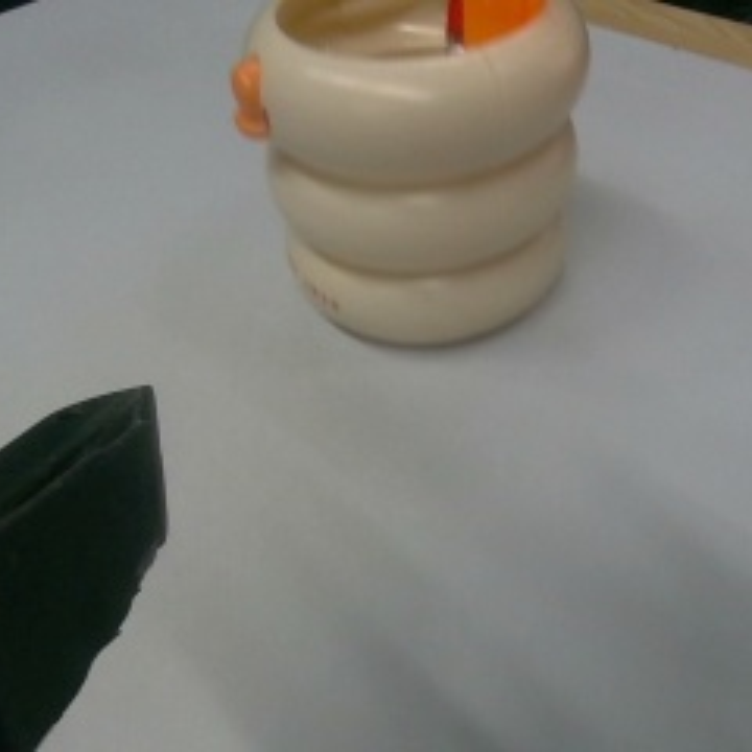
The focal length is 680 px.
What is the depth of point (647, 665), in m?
0.17
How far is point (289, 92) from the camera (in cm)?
17.4
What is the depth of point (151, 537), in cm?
8.2
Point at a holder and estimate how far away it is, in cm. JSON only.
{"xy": [424, 173], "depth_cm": 18.1}
